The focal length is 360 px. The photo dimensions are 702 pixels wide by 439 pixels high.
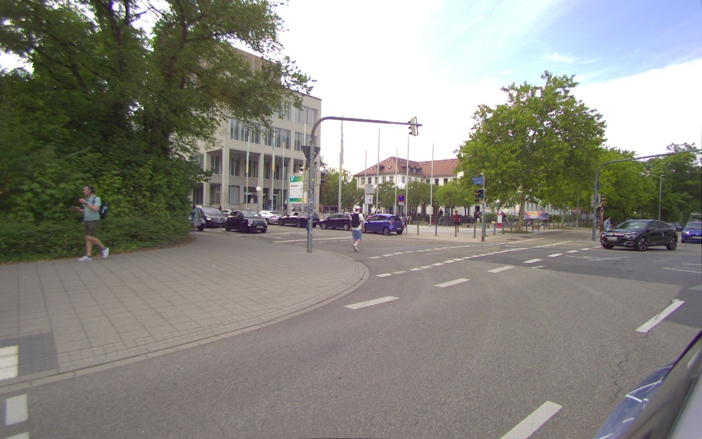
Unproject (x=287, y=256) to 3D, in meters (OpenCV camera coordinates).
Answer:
(-1.91, 1.32, 11.90)

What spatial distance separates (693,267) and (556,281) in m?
6.15

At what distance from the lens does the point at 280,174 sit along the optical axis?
6096 centimetres

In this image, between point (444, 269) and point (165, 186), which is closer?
point (444, 269)

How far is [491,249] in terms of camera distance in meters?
15.4

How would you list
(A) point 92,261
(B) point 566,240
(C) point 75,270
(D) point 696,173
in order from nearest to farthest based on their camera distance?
(C) point 75,270 < (A) point 92,261 < (B) point 566,240 < (D) point 696,173

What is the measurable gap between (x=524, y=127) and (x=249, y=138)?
116 ft

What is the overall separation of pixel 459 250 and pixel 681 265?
6.87 metres

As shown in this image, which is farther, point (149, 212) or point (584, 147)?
point (584, 147)

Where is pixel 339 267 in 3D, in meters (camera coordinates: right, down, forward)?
(-0.19, 1.42, 10.35)

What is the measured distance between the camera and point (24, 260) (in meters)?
8.47

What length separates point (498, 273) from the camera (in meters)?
9.63

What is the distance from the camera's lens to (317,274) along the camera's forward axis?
29.1 feet

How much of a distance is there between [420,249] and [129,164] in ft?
41.2

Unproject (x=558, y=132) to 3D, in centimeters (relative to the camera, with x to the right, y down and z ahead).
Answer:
(1494, -564, 2561)

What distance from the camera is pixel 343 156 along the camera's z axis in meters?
33.3

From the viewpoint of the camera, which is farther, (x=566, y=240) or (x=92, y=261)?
(x=566, y=240)

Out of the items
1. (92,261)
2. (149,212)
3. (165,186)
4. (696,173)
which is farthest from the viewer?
(696,173)

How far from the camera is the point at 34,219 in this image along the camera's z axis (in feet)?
31.8

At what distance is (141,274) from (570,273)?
1043 cm

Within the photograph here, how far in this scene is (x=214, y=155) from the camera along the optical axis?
2081 inches

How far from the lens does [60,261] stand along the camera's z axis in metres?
8.69

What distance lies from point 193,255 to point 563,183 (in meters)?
38.4
